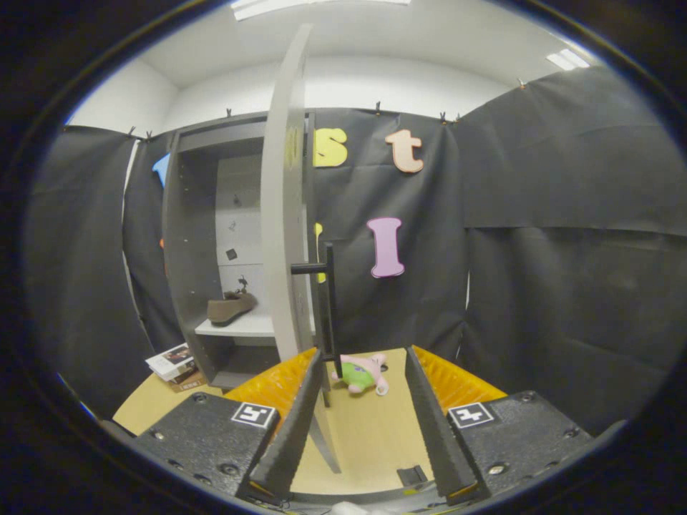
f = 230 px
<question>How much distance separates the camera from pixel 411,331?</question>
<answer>111.9 centimetres.</answer>
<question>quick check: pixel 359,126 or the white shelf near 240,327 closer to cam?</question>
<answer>The white shelf near 240,327.</answer>
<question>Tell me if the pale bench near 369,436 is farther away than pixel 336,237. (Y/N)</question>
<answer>N.</answer>
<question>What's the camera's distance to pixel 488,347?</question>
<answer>93.1 centimetres.</answer>
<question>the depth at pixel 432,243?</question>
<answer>106.9 centimetres.</answer>
